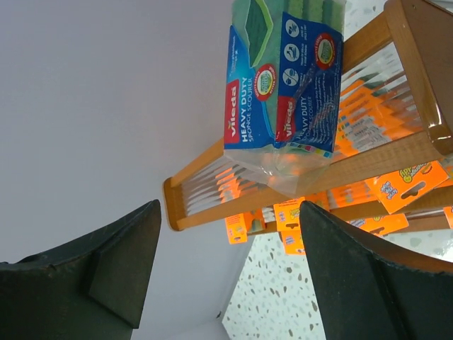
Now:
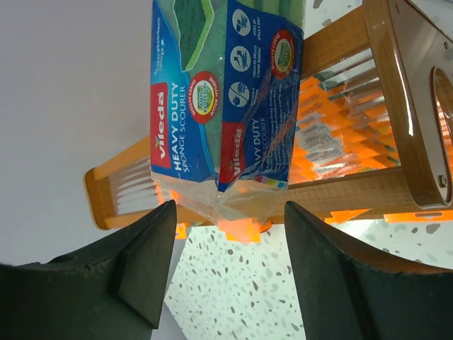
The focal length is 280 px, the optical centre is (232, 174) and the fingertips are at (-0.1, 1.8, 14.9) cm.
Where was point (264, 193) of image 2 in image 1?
[312, 162]
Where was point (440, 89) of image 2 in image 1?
out of view
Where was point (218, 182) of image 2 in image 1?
[275, 142]
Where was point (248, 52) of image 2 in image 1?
[297, 47]
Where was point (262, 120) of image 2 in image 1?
[309, 98]
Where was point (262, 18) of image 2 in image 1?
[307, 25]
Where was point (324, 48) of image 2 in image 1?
[359, 45]
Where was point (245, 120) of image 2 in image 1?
[295, 96]
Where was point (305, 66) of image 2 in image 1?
[345, 61]
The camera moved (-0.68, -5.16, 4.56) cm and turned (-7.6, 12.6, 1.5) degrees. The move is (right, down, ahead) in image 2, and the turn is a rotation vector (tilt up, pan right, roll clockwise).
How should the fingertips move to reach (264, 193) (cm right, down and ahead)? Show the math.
In image 1: (312, 162)
Lens distortion: small
Corrected for the turn = (312, 162) rotated by (7.6, -12.6, -1.5) degrees = (248, 124)
Parallax in y = 124 - 193 = -69 px
Pixels from centre = 124 - 174 = -50 px
Depth = (focal length * move down - pixels from centre * move ahead) / parallax = (280 * (-5.16) - (-50) * 4.56) / (-69) = (-1444.8 - (-228)) / (-69) = -1216.8 / (-69) = 17.6 cm
Right of the camera = (x - centre x) * depth / focal length = (264 - 232) * 17.6 / 280 = 2.0 cm
Down from the camera = (y - centre y) * depth / focal length = (193 - 174) * 17.6 / 280 = 1.2 cm
From the fingertips = (right, down, depth) - fingertips = (2.0, 1.2, 17.6) - (-0.1, 1.8, 14.9) = (2.1, -0.6, 2.7) cm
Would closing now pinch that exact spot? no
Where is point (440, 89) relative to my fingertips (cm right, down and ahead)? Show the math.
In image 1: out of view, so can't triangulate
Depth ≈ 19.3 cm
Right of the camera ≈ 14.6 cm
Down from the camera ≈ -5.9 cm
From the fingertips = (right, down, depth) - fingertips = (14.6, -5.9, 19.3) - (-0.1, 1.8, 14.9) = (14.7, -7.7, 4.4) cm
Would closing now pinch that exact spot? no
